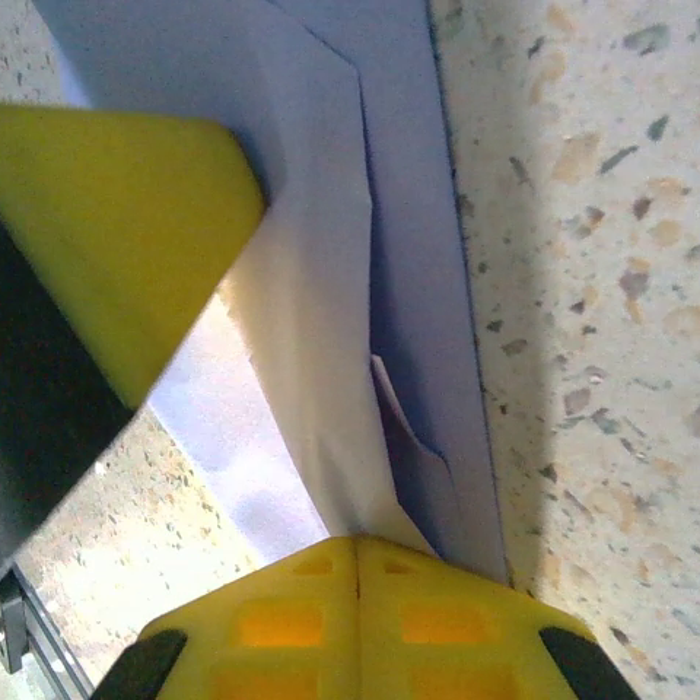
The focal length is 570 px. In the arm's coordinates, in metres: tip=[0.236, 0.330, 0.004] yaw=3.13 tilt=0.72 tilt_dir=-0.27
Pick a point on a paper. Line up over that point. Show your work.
Paper: pixel (324, 86)
Where the gripper would land: (366, 564)
Gap right in the picture ≈ -0.005 m
Gap up in the picture ≈ 0.072 m
Picture right, in the arm's axes = (cos(yaw), sin(yaw)) = (cos(3.13), sin(3.13)) = (-1.000, 0.012)
Picture up, in the arm's axes = (-sin(yaw), cos(yaw)) = (-0.012, -1.000)
Move = gap right × picture right + gap up × picture up = -0.005 × (-1.000, 0.012) + 0.072 × (-0.012, -1.000) = (0.004, -0.072) m
Goal = tip + move = (0.236, 0.330) + (0.004, -0.072) = (0.240, 0.258) m
Distance to move = √(0.004² + (-0.072)²) = 0.072 m
Lined up to begin with (within 0.02 m)? 0.072 ≥ 0.02, so no
